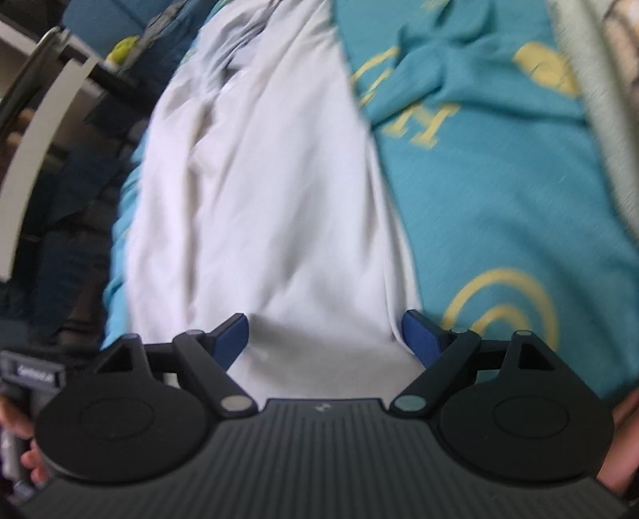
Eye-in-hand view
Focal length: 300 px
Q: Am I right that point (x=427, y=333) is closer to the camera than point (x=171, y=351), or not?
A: No.
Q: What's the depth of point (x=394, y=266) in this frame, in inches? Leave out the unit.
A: 6.5
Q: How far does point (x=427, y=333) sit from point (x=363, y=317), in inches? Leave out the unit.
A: 2.3
